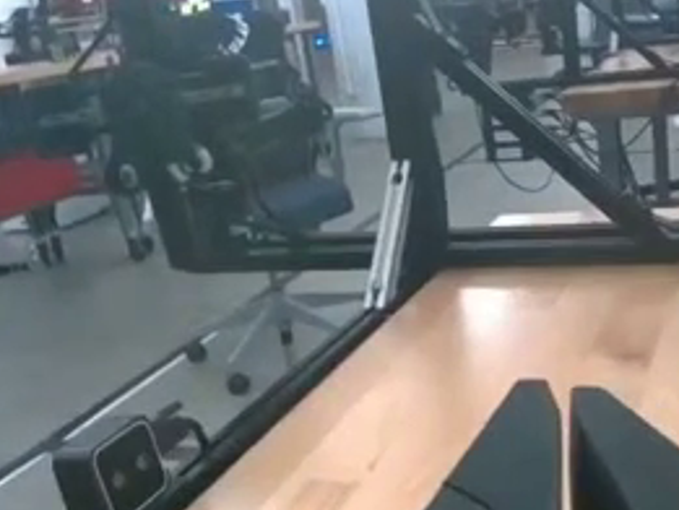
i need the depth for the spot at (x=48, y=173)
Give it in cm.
Approx. 402.7 centimeters
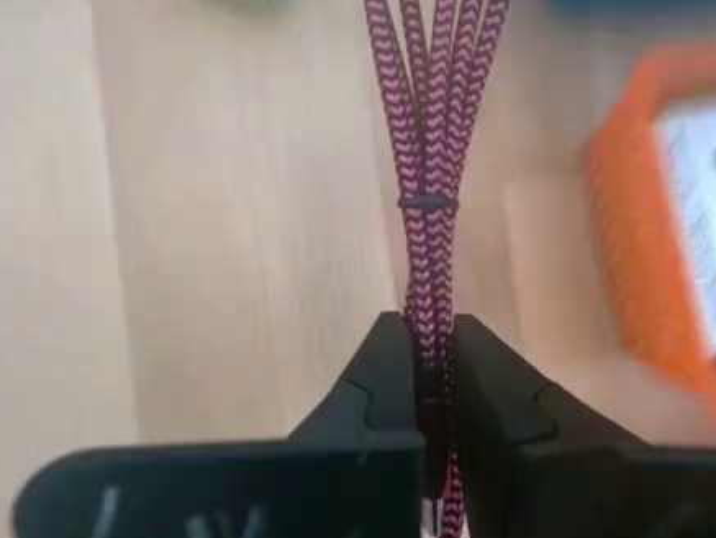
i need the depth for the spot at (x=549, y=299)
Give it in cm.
Approx. 20.3 centimeters
